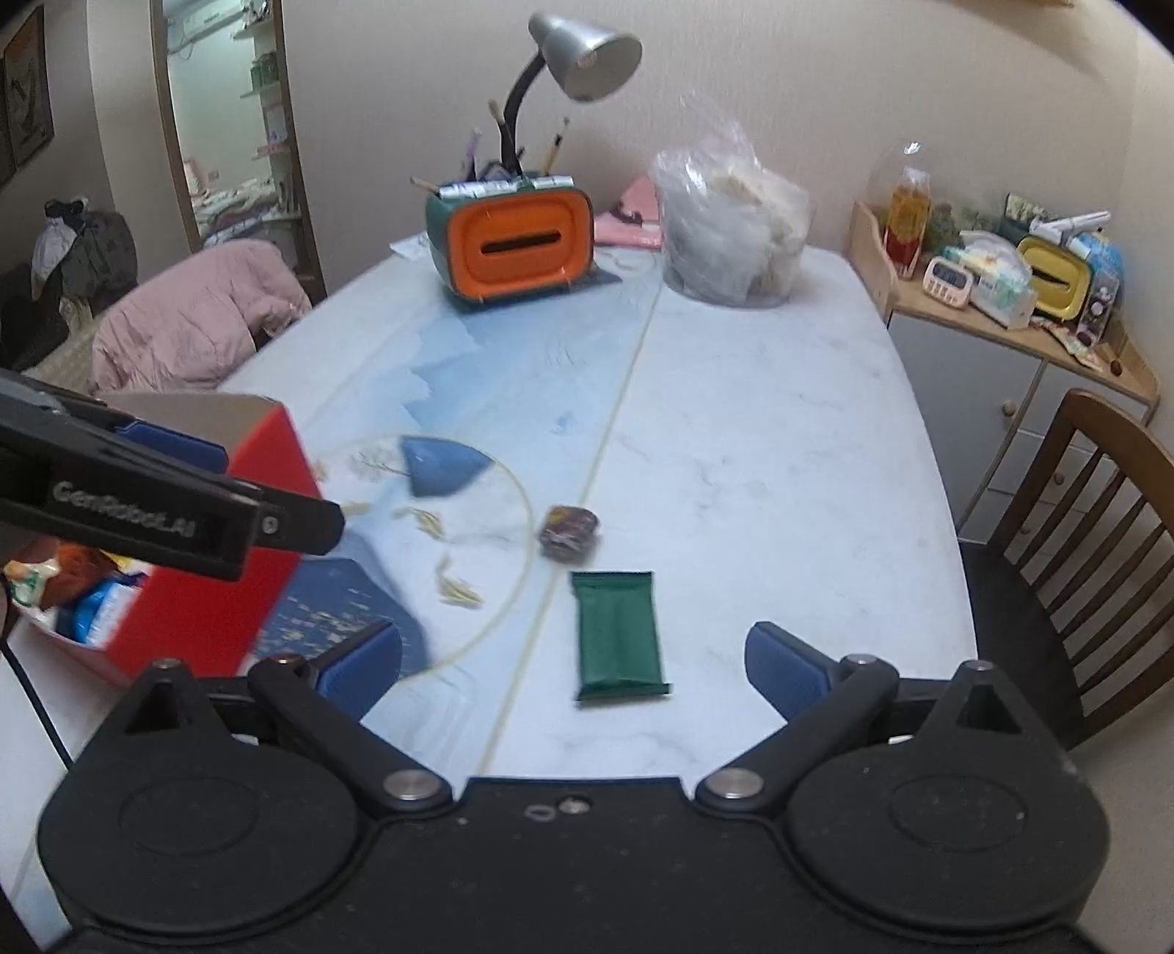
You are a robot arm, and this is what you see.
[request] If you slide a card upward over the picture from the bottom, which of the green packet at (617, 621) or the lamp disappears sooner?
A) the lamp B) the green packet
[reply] B
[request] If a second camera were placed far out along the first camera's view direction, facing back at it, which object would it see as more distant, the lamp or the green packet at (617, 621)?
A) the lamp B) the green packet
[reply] B
